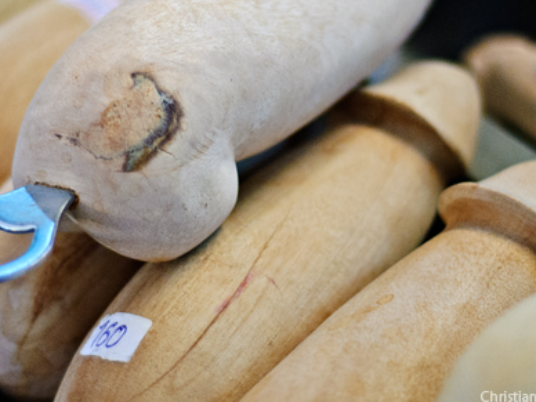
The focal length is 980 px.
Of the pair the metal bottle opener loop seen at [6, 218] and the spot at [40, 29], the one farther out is the spot at [40, 29].
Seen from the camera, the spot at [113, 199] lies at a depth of 21.4 centimeters.
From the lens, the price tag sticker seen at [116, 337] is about 23.0 centimeters away.
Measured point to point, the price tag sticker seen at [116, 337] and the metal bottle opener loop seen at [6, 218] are 4.2 centimeters apart.
